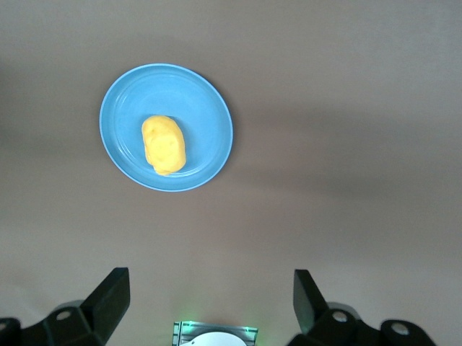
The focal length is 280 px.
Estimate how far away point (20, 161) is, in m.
0.459
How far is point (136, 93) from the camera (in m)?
0.408
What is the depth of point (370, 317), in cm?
62.3
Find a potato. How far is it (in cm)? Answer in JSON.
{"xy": [163, 145], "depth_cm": 39.5}
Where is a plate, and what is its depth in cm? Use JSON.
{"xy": [206, 115], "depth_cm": 42.2}
